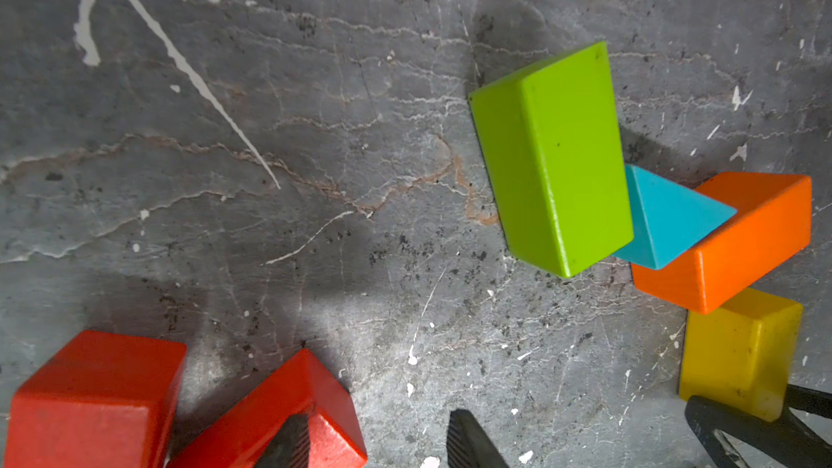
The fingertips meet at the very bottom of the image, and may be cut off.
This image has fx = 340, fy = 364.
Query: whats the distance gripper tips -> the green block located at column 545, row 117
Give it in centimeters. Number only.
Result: 9.5
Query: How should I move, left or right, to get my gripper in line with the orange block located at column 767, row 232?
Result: right
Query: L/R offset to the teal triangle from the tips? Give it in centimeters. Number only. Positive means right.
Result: 10.1
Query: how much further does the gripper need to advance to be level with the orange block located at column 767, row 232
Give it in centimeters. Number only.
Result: 5.8
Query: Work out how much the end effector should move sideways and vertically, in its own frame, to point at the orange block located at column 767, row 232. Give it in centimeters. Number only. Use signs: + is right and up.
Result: [15.0, 3.2]
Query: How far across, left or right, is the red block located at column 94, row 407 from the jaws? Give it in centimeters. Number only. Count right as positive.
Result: -6.7
